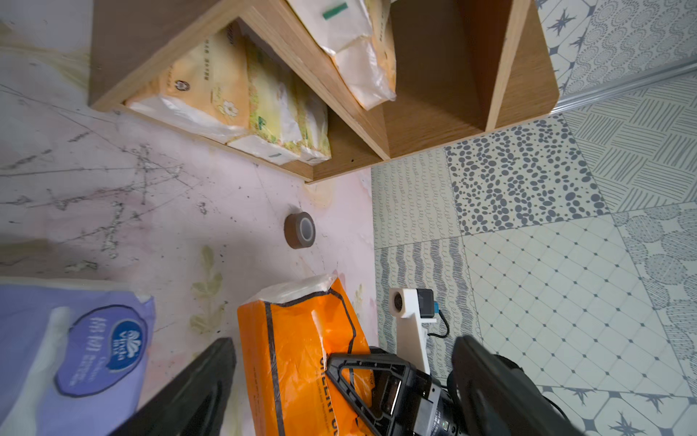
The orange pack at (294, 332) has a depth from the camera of 20 cm.
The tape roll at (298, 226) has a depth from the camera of 40 cm.
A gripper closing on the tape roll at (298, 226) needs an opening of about 5 cm.
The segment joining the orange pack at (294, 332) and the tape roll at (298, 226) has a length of 21 cm.
